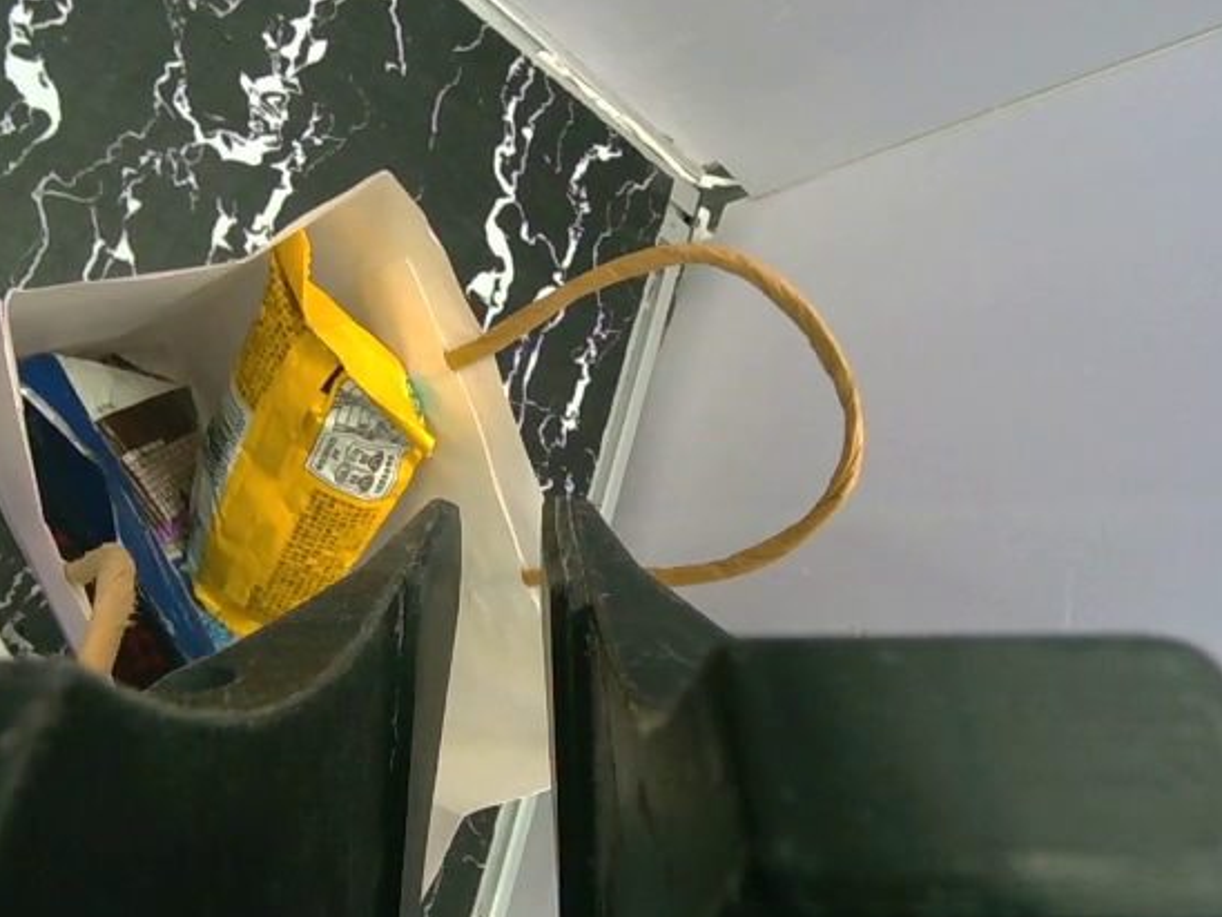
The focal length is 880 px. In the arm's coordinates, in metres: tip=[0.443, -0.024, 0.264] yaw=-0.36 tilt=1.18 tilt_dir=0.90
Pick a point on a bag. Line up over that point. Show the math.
Bag: pixel (377, 215)
Spot straight below the gripper: (264, 541)
Gap right in the image ≈ -0.003 m
Gap up in the image ≈ 0.070 m
Image right, in the arm's axes = (cos(yaw), sin(yaw)) = (cos(-0.36), sin(-0.36)) = (0.936, -0.352)
Image up, in the arm's axes = (-sin(yaw), cos(yaw)) = (0.352, 0.936)
Move = gap right · image right + gap up · image up = -0.003 · (0.936, -0.352) + 0.070 · (0.352, 0.936) = (0.022, 0.067) m
New position = tip + move = (0.443, -0.024) + (0.022, 0.067) = (0.465, 0.043) m
Length of the move = √(0.022² + 0.067²) = 0.071 m
Lined up before moving (within 0.02 m)? 0.071 ≥ 0.02, so no
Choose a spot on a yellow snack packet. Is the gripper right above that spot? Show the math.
Yellow snack packet: pixel (317, 438)
Spot straight below the gripper: (264, 541)
Gap right in the image ≈ 0.001 m
Gap up in the image ≈ 0.025 m
Image right, in the arm's axes = (cos(yaw), sin(yaw)) = (cos(-0.36), sin(-0.36)) = (0.936, -0.352)
Image up, in the arm's axes = (-sin(yaw), cos(yaw)) = (0.352, 0.936)
Move = gap right · image right + gap up · image up = 0.001 · (0.936, -0.352) + 0.025 · (0.352, 0.936) = (0.010, 0.023) m
New position = tip + move = (0.443, -0.024) + (0.010, 0.023) = (0.453, -0.001) m
Length of the move = √(0.010² + 0.023²) = 0.025 m
Lined up (within 0.02 m)? 0.025 ≥ 0.02, so no
